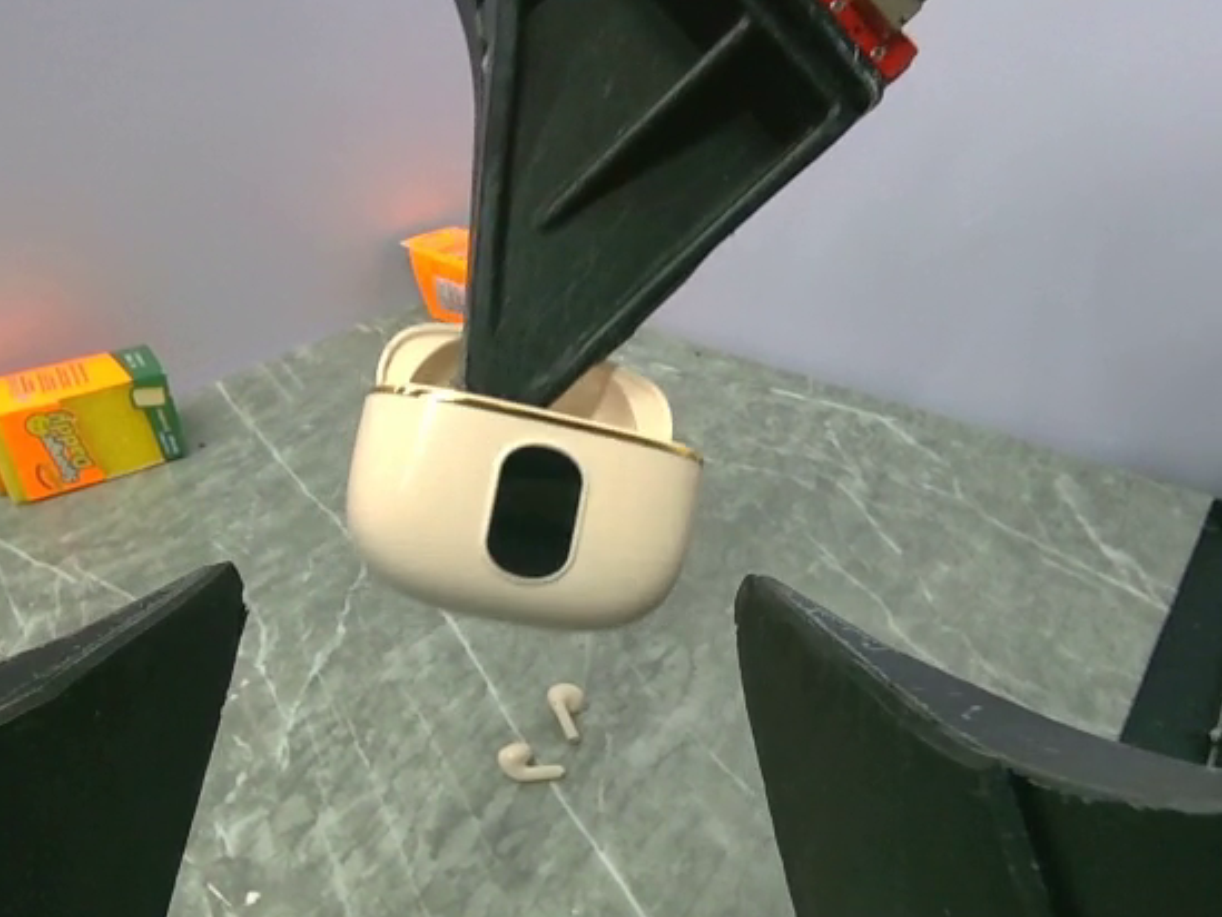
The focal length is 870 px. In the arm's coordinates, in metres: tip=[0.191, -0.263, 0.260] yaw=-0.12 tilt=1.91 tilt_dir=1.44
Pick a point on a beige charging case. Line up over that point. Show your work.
Beige charging case: pixel (504, 510)
Going straight down, the gripper lands at: (487, 592)
Offset right in the image ≈ 0.004 m
Offset up in the image ≈ -0.015 m, ignoring height (the point only appears above the landing spot because of the viewpoint)
Image right, in the arm's axes = (cos(yaw), sin(yaw)) = (cos(-0.12), sin(-0.12)) = (0.993, -0.120)
Image up, in the arm's axes = (-sin(yaw), cos(yaw)) = (0.120, 0.993)
Move = offset right * image right + offset up * image up = 0.004 * (0.993, -0.120) + (-0.015) * (0.120, 0.993) = (0.002, -0.015) m
New position = tip + move = (0.191, -0.263) + (0.002, -0.015) = (0.193, -0.278) m
Distance to move = sqrt(0.002^2 + (-0.015)^2) = 0.015 m
Lined up before moving (within 0.02 m)? 0.015 < 0.02, so yes
